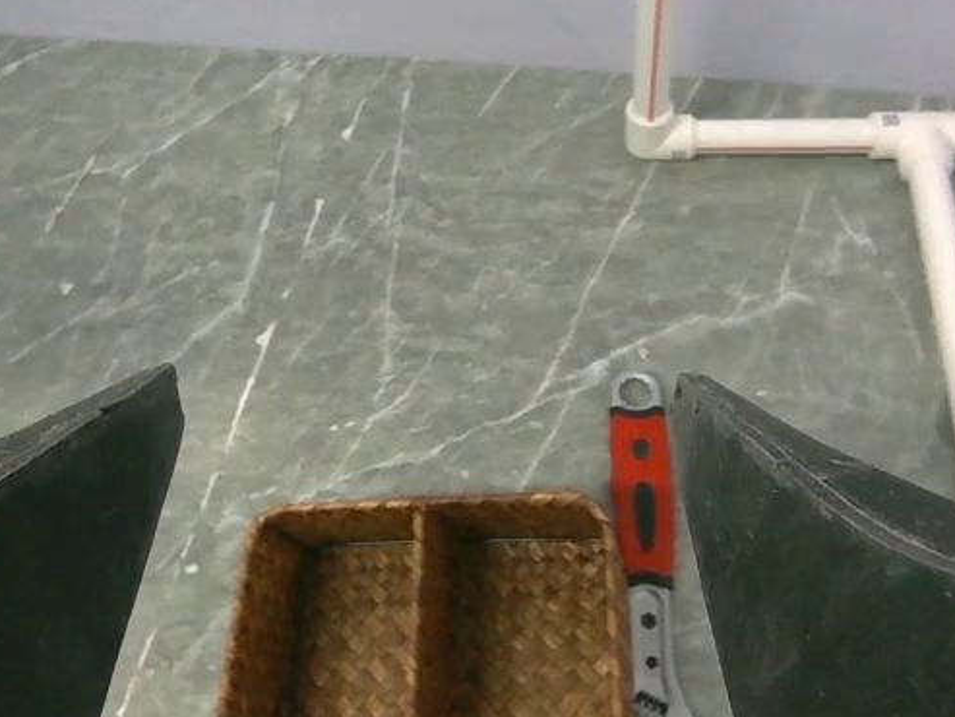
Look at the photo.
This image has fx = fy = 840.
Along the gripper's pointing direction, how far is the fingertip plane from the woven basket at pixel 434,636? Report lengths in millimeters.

About 54 millimeters, forward only.

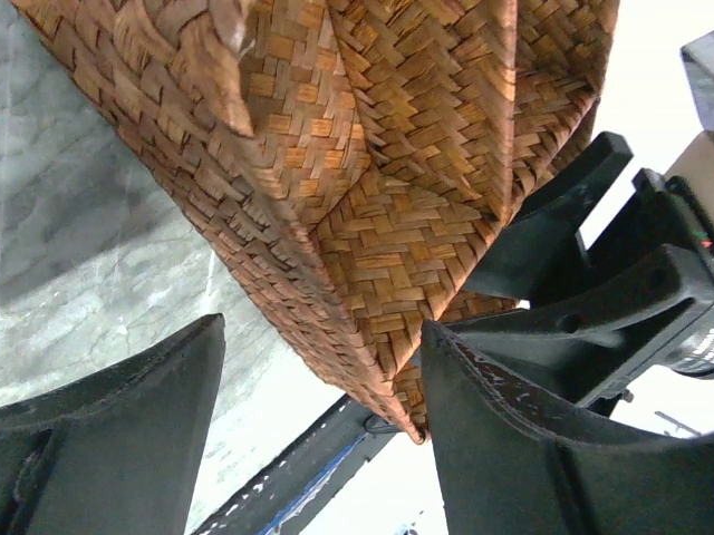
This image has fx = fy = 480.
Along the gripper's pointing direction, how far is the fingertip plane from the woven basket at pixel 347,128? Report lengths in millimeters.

About 103 millimeters, forward only.

